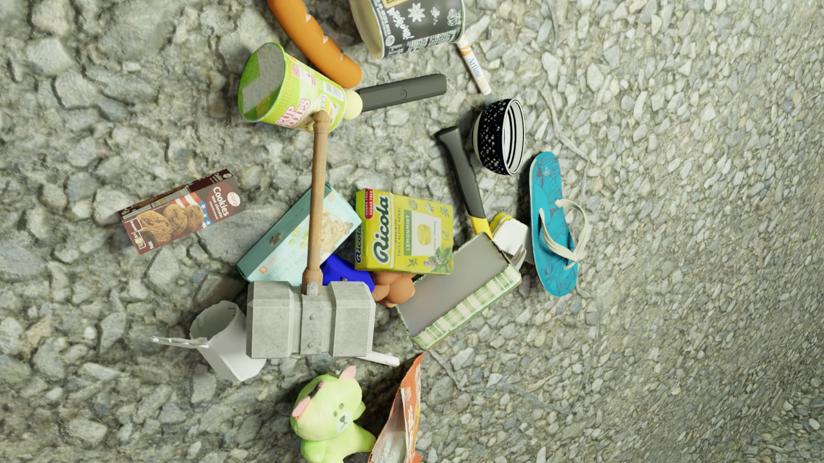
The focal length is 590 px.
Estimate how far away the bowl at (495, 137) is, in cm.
94.7
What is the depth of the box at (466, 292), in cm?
98.1
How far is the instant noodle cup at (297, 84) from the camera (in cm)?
74.0
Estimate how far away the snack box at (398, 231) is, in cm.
92.4
